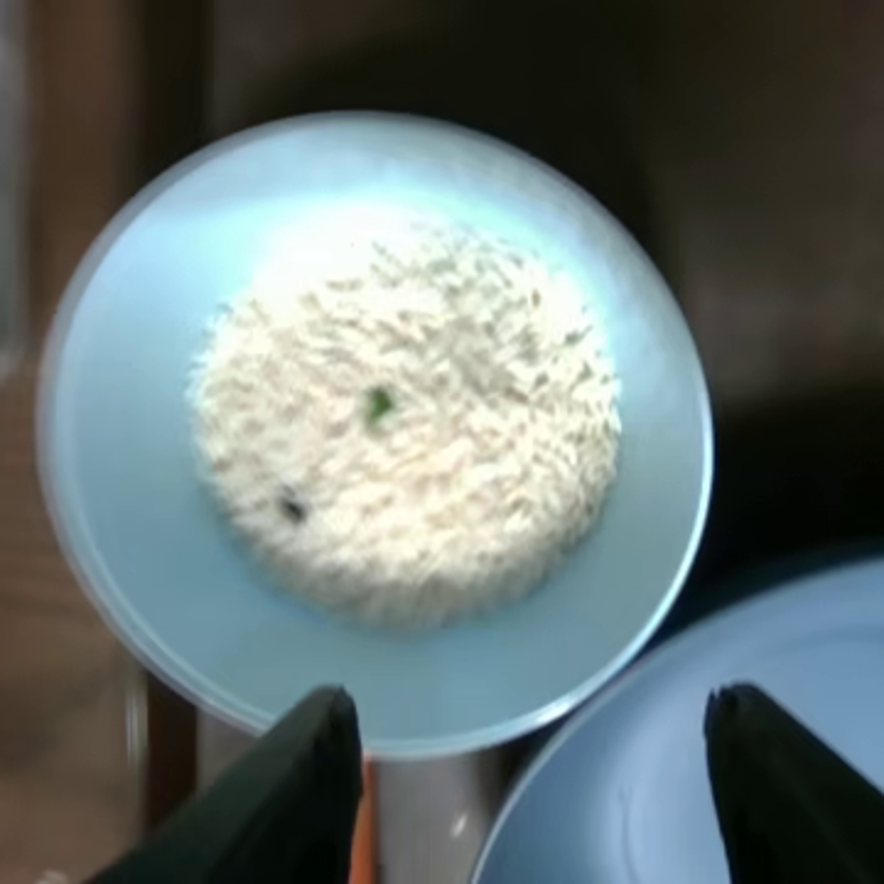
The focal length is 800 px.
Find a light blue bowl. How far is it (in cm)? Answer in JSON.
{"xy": [460, 686], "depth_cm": 17.2}
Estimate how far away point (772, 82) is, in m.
0.173
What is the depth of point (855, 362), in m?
0.189
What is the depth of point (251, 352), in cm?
16.6
